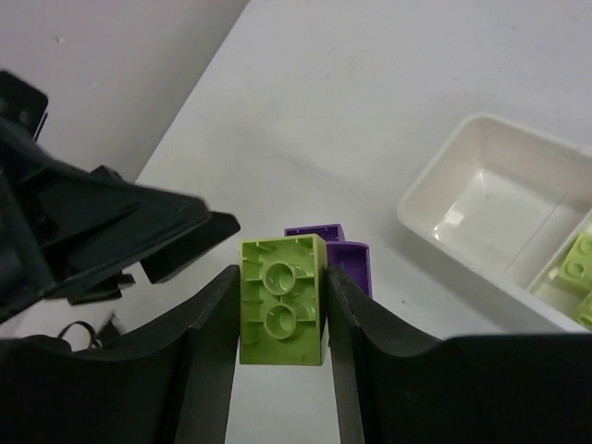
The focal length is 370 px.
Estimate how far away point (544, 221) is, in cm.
26.2
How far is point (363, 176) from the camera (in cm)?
36.0
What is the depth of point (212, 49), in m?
0.656
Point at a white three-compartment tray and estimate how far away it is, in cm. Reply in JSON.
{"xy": [500, 199], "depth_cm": 28.3}
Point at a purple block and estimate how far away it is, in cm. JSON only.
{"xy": [331, 233], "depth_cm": 19.4}
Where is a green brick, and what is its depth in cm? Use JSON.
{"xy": [282, 268], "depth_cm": 13.7}
